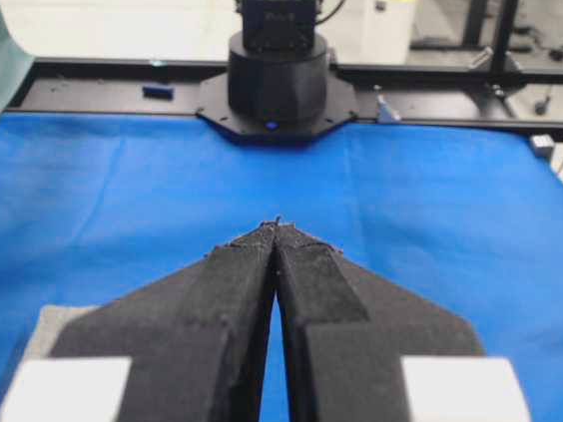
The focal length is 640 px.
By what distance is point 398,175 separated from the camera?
709 millimetres

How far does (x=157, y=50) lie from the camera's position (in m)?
3.467

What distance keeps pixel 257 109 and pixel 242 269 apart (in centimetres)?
66.4

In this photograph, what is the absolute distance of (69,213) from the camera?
2.073ft

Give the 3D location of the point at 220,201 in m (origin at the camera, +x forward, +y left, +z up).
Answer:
(0.658, 0.064, 0.010)

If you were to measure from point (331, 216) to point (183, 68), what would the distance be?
39.6 centimetres

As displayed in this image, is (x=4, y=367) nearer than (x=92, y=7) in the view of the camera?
Yes

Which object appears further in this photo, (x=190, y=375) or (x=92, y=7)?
(x=92, y=7)

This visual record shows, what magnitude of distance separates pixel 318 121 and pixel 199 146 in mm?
149

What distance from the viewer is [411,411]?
0.076 m

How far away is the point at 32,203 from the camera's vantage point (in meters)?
0.646

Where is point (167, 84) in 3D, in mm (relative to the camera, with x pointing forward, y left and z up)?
(897, 162, 180)

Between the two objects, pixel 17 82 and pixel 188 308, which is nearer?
pixel 188 308

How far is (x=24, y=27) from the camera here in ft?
12.161

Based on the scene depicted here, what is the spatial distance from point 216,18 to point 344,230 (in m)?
3.539

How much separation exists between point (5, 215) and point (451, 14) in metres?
3.742

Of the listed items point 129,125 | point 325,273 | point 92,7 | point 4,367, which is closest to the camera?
point 325,273

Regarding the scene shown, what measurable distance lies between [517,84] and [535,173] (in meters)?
0.258

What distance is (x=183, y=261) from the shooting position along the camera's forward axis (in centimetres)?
57.7

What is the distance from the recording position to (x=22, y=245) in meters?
0.588

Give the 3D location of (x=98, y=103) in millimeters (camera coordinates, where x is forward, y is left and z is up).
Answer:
(838, 243, 143)

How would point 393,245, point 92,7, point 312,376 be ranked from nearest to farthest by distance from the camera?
point 312,376
point 393,245
point 92,7

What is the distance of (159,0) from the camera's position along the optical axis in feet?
13.695
